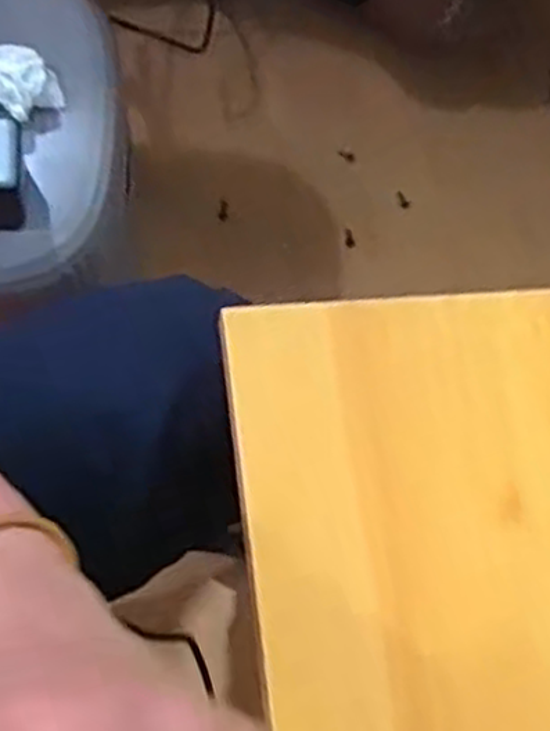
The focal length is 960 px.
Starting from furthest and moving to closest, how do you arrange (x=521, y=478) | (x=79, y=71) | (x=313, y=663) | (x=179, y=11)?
(x=179, y=11) > (x=79, y=71) > (x=521, y=478) > (x=313, y=663)

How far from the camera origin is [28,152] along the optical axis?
60.5 cm

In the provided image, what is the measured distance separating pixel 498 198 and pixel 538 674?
71.4cm

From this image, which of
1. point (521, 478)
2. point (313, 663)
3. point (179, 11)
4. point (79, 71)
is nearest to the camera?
point (313, 663)

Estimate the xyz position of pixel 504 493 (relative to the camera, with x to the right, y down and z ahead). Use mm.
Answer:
(91, 51, 384)

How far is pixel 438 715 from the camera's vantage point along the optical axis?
14.00 inches

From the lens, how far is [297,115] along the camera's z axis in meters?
0.983

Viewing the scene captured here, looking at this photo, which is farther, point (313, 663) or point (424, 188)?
point (424, 188)

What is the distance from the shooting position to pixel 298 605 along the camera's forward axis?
0.354 m

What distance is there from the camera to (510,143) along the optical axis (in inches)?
40.46

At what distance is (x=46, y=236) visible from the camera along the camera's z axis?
1.971ft

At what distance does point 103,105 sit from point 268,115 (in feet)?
1.150

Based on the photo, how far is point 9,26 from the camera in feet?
2.149

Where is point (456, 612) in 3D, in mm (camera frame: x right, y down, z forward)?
(69, 95, 368)

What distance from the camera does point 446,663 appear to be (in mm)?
362

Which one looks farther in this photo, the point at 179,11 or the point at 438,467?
the point at 179,11

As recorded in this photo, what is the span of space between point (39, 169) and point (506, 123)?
59.8 cm

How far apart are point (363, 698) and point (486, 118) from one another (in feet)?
2.676

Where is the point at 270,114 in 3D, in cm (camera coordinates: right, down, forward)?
(-0.5, -25.2, 97.5)

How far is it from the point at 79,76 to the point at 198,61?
32.0 centimetres

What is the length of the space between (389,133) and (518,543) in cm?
69.5

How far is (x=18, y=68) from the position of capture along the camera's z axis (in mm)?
593
